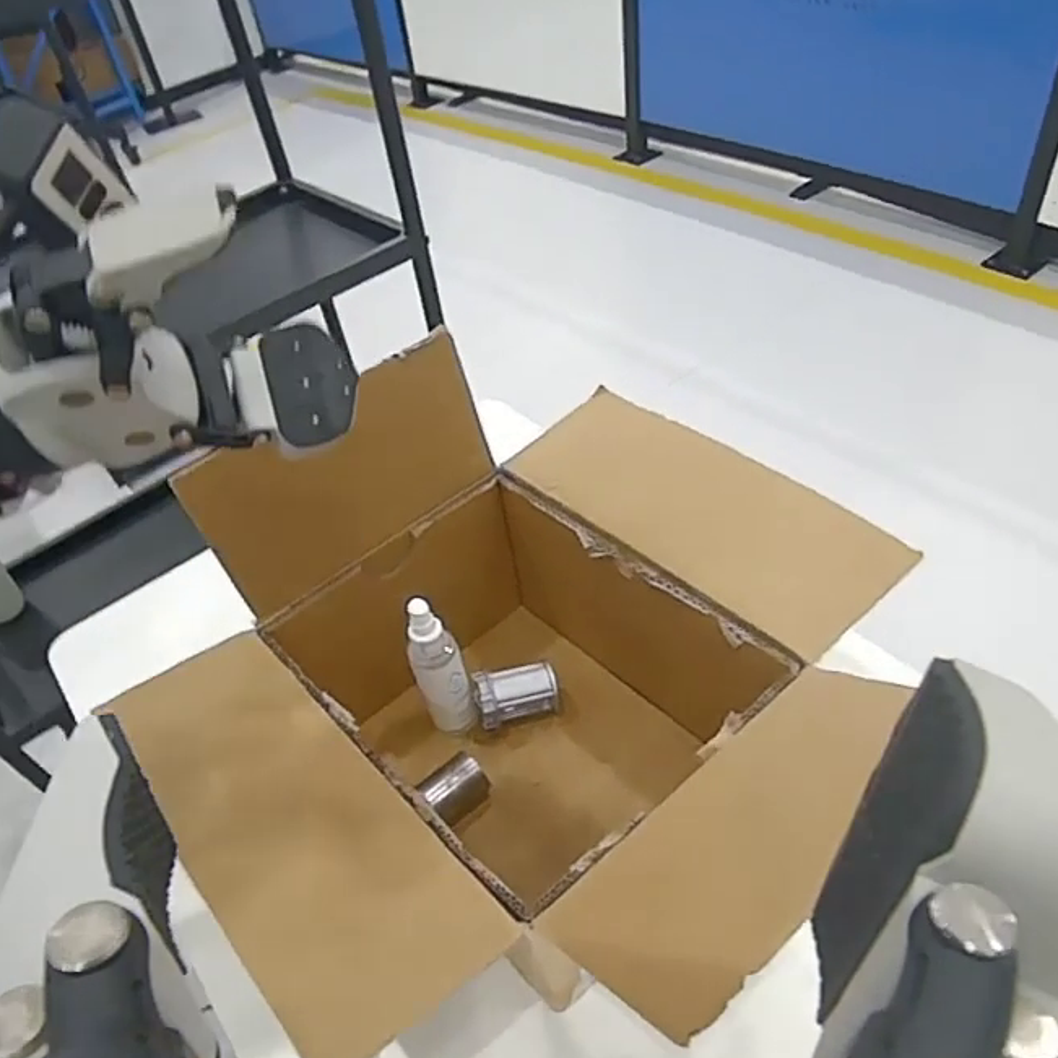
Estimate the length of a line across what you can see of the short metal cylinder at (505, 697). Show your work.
Physical size ≈ 6.6 cm
Endpoints: (476, 703), (557, 687)
Size in the image = √((557 - 476)² + (703 - 687)²) = 83 px
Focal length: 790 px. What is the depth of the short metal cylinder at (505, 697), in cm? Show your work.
Depth = focal length · physical size / size in the image = 790 · 6.6 / 83 = 62.8 cm
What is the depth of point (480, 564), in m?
0.679
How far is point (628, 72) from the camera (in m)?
2.700
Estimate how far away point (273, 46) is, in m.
3.697
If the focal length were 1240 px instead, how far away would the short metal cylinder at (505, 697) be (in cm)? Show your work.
Depth = focal length · physical size / size in the image = 1240 · 6.6 / 83 = 98.6 cm
